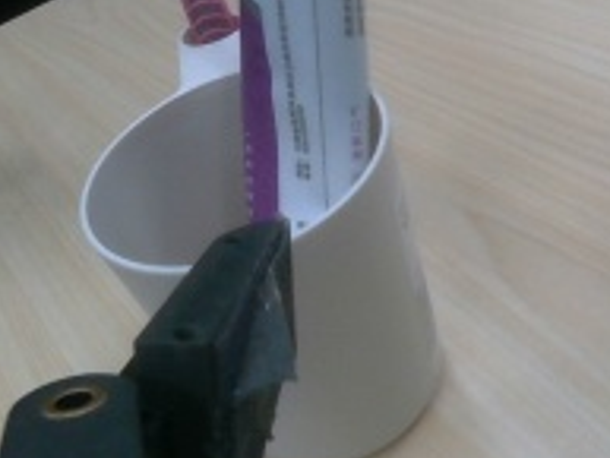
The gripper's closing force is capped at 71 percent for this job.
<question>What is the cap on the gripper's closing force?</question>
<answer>The closing force is capped at 71 percent.</answer>
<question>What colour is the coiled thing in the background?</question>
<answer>Pinkish red</answer>
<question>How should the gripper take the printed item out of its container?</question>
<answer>Grip gently and lift straight up</answer>
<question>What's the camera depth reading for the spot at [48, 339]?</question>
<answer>11.4 in.</answer>
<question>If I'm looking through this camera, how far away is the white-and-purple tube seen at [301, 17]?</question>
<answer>6.3 in.</answer>
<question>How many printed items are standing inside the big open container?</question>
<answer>One</answer>
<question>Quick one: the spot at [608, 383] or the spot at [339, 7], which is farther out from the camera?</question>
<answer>The spot at [608, 383].</answer>
